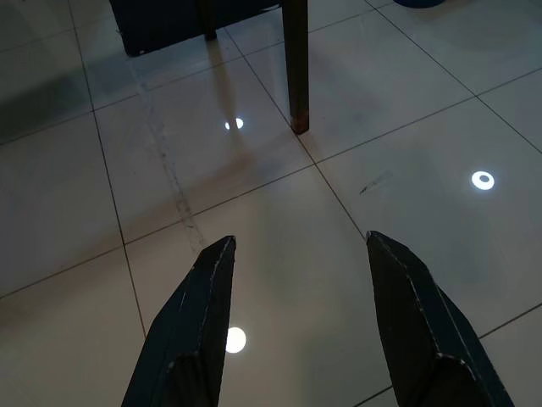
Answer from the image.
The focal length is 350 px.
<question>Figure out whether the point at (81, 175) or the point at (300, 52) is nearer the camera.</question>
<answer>the point at (300, 52)</answer>
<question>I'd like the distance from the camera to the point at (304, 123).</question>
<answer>98.7cm</answer>
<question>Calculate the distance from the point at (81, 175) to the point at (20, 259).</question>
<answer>27.1cm</answer>
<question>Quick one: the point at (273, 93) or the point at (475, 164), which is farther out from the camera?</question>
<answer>the point at (273, 93)</answer>
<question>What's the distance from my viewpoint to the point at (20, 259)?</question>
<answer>90.8cm</answer>
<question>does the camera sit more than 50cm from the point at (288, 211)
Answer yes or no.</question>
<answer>yes</answer>
